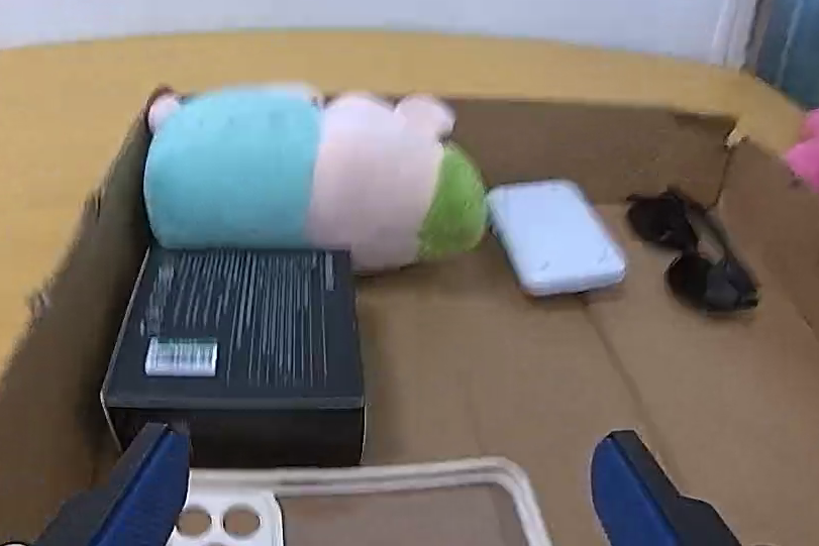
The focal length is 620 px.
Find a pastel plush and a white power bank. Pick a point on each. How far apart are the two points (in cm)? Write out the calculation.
Pastel plush: at (364, 176), depth ≈ 30.8 cm
White power bank: at (554, 239), depth ≈ 36.3 cm
Difference across the image ≈ 11.5 cm
Depth difference = 36.3 − 30.8 = 5.5 cm
Total distance = √(difference across the image² + depth difference²) = √(11.5² + 5.5²) = 12.7 cm
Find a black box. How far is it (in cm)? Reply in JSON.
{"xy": [240, 348], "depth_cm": 23.9}
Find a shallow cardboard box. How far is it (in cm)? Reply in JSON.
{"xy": [807, 417], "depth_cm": 28.0}
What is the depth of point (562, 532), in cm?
22.8
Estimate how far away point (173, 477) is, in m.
0.104
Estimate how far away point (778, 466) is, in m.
0.253
